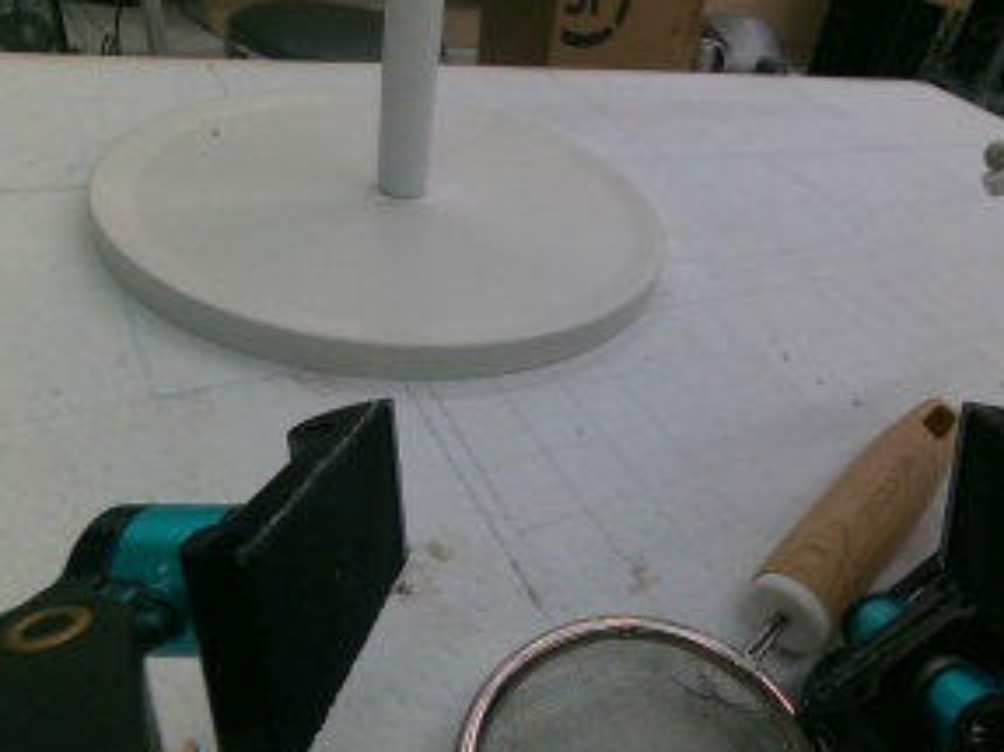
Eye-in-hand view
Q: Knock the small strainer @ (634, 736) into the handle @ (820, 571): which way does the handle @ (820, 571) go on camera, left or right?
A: right
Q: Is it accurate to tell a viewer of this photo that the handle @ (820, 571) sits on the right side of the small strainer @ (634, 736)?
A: yes
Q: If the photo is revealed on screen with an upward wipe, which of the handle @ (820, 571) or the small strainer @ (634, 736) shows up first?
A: the small strainer
